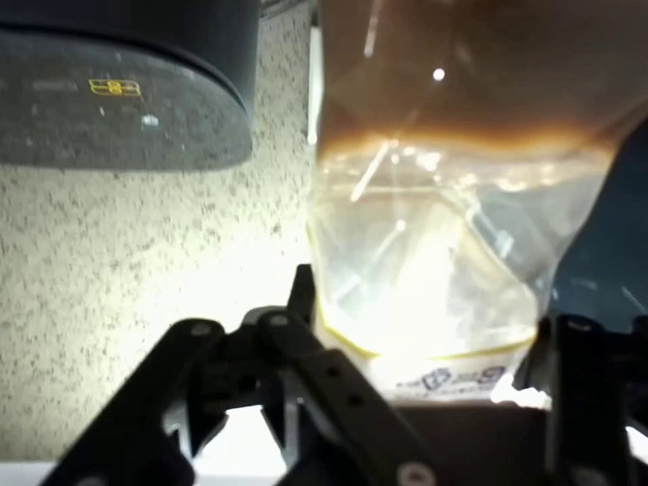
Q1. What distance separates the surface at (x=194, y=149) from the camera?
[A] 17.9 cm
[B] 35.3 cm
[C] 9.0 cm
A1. B

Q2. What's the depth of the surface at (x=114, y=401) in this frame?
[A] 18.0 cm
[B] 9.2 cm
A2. B

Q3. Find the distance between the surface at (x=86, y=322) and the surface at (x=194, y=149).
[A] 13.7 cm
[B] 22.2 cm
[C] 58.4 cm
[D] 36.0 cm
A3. B

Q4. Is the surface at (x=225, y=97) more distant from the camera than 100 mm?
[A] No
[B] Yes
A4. B

